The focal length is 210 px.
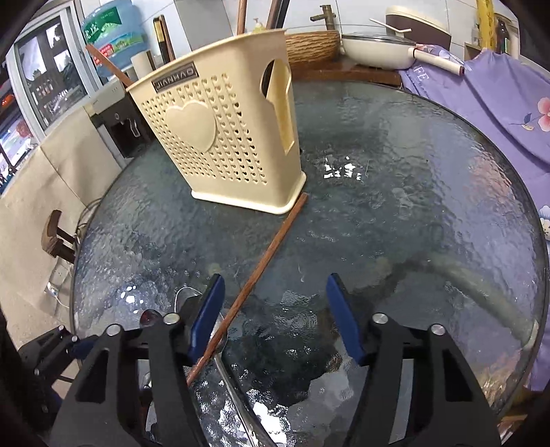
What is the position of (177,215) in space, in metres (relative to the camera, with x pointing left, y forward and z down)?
(0.120, 0.242, -0.008)

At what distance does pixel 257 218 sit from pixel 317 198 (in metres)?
0.063

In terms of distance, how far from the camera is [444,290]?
122 millimetres

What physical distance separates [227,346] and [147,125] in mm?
928

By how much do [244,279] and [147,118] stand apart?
17.9cm

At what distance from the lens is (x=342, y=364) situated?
11.3 centimetres

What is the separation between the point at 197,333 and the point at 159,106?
6.80 inches

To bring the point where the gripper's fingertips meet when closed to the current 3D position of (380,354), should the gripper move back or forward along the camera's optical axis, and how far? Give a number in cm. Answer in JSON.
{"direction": "back", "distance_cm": 7.5}

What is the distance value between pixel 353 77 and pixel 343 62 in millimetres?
172

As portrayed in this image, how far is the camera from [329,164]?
9.45 inches

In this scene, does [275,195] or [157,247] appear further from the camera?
[157,247]

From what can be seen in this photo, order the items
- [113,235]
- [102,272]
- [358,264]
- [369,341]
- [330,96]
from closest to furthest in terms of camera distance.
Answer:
[369,341] < [358,264] < [102,272] < [113,235] < [330,96]

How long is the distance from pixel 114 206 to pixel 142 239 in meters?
0.153

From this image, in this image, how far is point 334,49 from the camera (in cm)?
59.9

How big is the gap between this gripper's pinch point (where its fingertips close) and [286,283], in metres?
0.035

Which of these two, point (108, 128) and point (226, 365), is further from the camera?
point (108, 128)

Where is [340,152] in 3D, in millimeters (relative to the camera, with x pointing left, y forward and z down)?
(-85, 252, -88)

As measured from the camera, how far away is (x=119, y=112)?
65.1 centimetres

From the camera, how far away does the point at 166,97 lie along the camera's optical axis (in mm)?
131

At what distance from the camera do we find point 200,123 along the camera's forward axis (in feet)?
0.477

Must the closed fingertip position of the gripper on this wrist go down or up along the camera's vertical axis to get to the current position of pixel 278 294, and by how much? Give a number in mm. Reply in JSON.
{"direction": "down", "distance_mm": 19}

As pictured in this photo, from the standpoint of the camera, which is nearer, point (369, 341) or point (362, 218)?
point (369, 341)

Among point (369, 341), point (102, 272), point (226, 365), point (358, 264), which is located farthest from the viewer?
point (102, 272)

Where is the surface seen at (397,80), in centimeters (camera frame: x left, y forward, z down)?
(-40.8, 49.2, -46.6)

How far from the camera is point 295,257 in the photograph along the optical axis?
175mm

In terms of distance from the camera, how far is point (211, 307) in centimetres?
9.3

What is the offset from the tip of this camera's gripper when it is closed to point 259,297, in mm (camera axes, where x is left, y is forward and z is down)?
(13, 29, 22)
